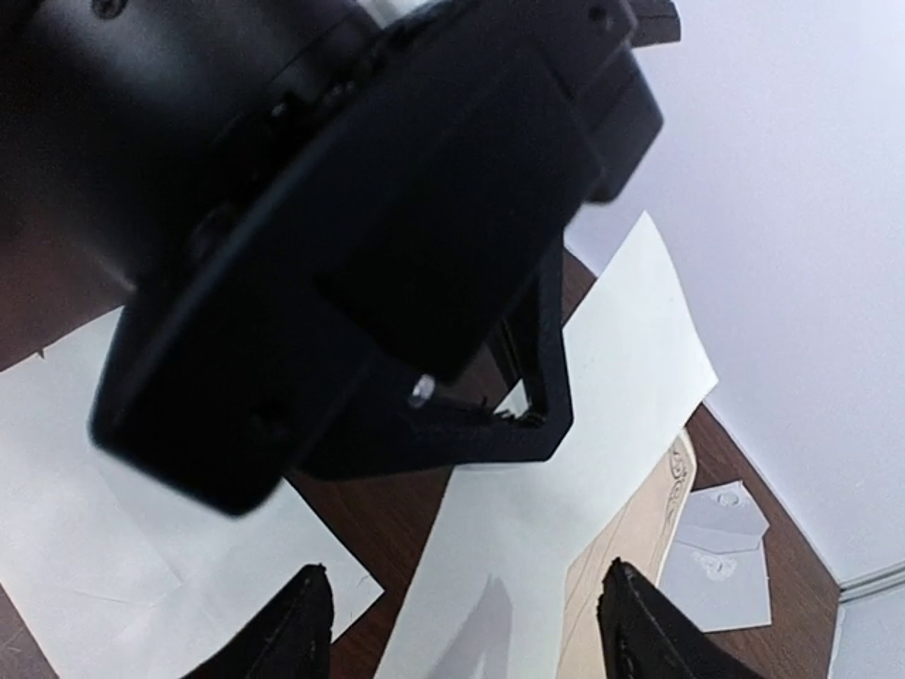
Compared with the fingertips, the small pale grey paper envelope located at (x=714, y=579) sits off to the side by twenty-six centimetres to the right.
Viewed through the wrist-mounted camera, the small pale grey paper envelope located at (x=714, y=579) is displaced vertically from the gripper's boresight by thirty centimetres down.
